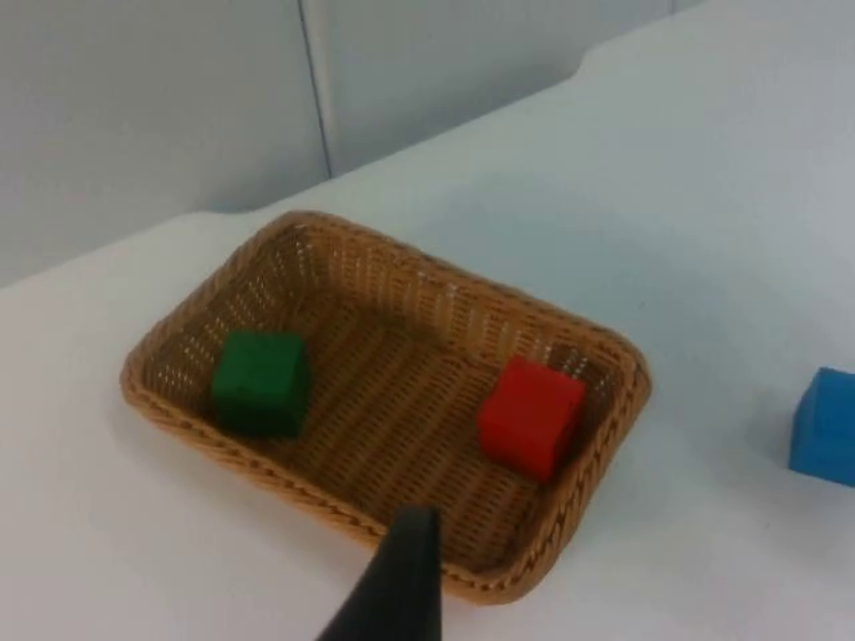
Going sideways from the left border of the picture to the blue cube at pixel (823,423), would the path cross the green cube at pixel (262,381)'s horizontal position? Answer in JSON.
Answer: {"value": "yes"}
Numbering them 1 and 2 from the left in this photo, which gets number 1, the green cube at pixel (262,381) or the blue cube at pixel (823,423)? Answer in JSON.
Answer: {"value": "the green cube"}
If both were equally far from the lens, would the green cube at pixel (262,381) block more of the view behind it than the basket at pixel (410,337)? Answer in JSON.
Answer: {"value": "no"}
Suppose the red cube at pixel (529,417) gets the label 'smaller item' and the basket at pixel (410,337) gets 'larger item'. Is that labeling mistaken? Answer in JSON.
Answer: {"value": "no"}
